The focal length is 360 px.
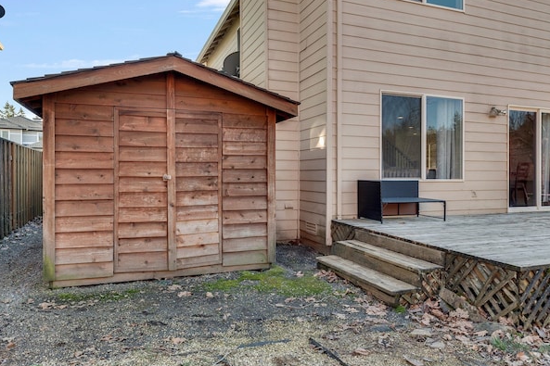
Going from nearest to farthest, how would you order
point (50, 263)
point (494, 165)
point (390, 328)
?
point (390, 328)
point (50, 263)
point (494, 165)

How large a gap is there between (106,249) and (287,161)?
3.23 m

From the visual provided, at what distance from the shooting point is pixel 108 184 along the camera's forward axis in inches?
157

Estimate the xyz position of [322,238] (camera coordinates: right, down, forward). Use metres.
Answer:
(0.70, 0.83, 5.43)

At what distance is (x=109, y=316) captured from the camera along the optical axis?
10.2ft

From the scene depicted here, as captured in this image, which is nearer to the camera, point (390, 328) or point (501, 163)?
point (390, 328)

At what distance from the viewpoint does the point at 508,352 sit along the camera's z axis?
251 cm

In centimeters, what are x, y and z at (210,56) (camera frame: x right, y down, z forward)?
(-203, -394, 1138)

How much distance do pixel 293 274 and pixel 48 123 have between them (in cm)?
316

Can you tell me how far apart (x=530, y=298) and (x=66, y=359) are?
3.41 metres

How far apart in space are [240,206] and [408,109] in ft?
10.4

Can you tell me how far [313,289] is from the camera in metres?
3.89

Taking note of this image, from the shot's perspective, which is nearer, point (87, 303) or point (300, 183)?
point (87, 303)

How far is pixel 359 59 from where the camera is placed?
17.8 feet

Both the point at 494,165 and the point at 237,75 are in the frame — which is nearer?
the point at 494,165

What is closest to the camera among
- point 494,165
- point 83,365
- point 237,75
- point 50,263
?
point 83,365

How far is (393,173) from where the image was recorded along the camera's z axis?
222 inches

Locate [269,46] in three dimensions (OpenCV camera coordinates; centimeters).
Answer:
(-9, -230, 614)

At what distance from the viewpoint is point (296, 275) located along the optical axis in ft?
14.5

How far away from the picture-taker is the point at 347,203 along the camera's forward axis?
5391mm

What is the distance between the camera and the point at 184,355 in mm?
2444

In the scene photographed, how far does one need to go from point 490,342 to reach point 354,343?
38.5 inches

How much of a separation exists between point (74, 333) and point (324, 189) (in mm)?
3558
